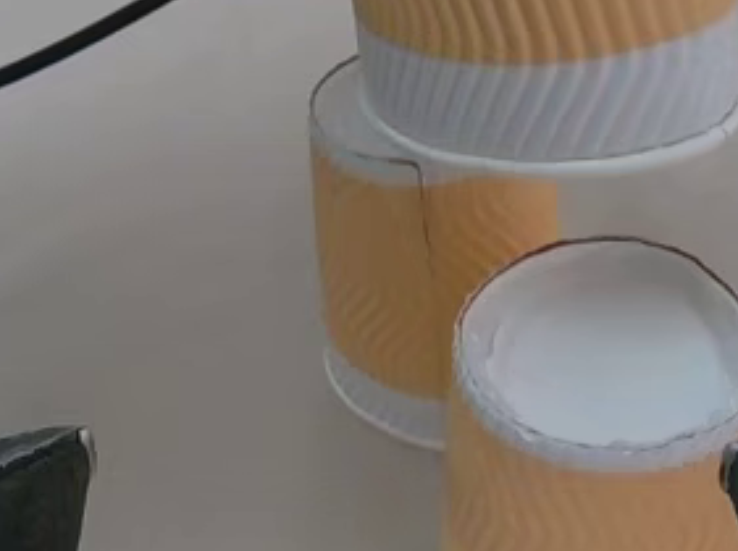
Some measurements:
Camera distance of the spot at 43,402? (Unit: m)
0.30

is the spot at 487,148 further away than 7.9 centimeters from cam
yes

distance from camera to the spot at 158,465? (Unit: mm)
274

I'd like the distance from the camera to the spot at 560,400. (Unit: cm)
16

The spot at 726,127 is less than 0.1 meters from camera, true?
no

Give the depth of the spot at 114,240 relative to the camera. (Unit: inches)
14

